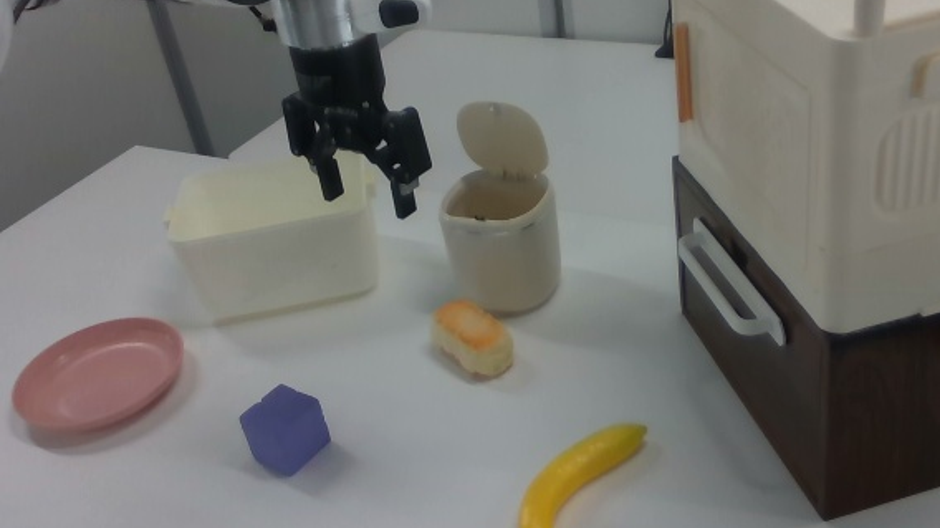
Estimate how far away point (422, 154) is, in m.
0.88
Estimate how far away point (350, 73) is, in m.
0.84
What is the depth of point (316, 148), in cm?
91.4
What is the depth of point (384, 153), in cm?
88.0
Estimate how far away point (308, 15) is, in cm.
80.1
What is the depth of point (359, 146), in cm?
87.8
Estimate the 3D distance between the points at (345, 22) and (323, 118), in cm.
11.4
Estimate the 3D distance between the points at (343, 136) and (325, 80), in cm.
7.0
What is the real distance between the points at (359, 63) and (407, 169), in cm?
9.7
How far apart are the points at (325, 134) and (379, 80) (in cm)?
7.5
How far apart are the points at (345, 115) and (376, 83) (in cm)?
4.4
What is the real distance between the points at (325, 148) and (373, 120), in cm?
7.5
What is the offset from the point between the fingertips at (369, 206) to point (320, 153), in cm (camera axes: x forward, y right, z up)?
-2.4, -4.1, 4.7
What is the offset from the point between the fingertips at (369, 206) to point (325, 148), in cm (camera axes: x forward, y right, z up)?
-2.6, -3.7, 5.1
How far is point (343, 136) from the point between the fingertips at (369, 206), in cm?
7.7
